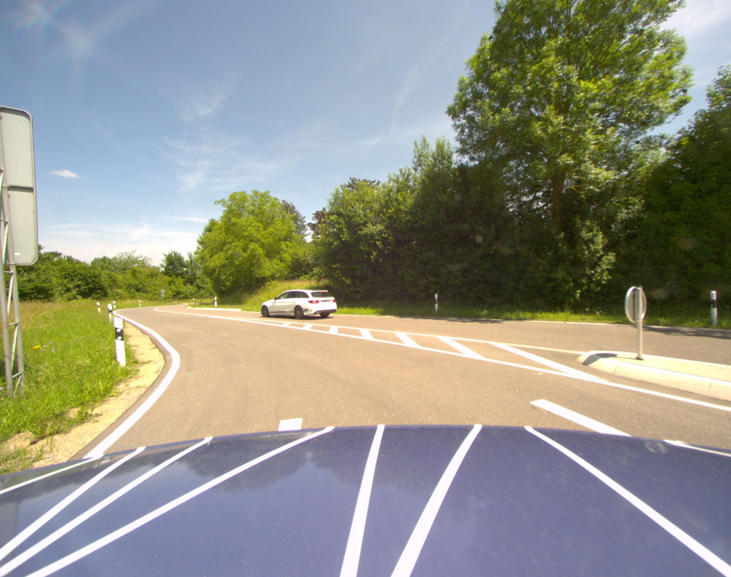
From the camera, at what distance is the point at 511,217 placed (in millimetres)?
14537

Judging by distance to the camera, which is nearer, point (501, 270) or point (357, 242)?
point (501, 270)

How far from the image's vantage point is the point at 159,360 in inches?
283

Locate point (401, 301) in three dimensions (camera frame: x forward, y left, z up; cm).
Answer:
(1881, -247, -85)

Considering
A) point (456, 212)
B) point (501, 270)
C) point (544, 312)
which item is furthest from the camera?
point (456, 212)

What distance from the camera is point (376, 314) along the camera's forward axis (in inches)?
616

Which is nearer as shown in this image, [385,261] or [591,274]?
[591,274]

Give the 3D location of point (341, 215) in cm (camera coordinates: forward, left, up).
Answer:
(2003, 163, 508)

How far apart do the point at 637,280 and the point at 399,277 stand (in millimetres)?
11670

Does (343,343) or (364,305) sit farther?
(364,305)

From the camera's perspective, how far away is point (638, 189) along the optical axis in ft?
37.4

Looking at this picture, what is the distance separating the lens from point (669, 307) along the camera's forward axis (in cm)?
1033

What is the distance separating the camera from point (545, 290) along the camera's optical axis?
13430 mm

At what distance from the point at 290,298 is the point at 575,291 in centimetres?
1290

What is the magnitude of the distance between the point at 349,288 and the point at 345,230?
4.08 meters

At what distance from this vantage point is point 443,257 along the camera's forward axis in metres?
16.6

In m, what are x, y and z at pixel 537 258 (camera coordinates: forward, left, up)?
(13.81, -8.64, 1.48)

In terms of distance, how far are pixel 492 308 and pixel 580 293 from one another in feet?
13.3

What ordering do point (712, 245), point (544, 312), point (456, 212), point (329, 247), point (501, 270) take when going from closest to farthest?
point (712, 245), point (544, 312), point (501, 270), point (456, 212), point (329, 247)

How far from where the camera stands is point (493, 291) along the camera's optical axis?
15119 millimetres

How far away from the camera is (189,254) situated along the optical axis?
7234 centimetres

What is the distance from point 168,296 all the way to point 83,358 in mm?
63586

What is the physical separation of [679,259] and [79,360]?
62.3 ft
